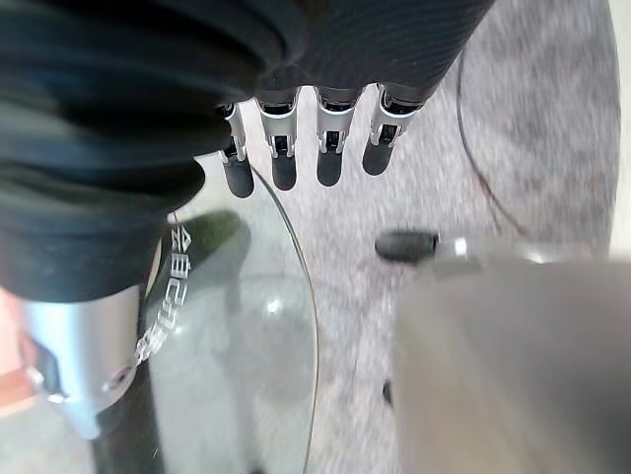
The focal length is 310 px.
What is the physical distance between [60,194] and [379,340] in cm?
64.9

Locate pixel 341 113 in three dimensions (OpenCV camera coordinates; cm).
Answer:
(1.7, -5.9, 13.2)

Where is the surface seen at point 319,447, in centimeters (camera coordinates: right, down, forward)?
(4.1, 41.9, 67.8)

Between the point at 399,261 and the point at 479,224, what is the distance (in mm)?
160

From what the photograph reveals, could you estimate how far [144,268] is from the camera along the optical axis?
0.211 ft

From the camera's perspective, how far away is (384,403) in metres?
0.638

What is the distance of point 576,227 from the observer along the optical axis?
555mm

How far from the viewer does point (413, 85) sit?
0.312 feet

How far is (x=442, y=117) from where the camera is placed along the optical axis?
60.2 centimetres

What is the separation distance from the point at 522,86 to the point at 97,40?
733mm

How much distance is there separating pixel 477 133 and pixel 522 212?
167 millimetres

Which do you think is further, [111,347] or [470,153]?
[470,153]

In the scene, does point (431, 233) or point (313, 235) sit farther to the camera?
point (313, 235)

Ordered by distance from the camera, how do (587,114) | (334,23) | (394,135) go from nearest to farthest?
(334,23), (394,135), (587,114)

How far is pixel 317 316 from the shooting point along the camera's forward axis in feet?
2.199

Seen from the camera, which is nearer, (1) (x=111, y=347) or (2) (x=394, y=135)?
(1) (x=111, y=347)

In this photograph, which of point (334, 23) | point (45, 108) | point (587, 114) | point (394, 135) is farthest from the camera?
point (587, 114)

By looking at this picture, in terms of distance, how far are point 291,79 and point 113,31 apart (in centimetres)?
5.1

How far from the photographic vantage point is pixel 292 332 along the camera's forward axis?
0.674 metres

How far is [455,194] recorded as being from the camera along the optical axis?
0.599m

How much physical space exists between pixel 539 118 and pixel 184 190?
2.343 feet

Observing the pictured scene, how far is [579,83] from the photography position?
1.794 ft

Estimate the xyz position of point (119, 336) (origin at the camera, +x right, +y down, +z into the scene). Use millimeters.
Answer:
(-38, 18, 66)
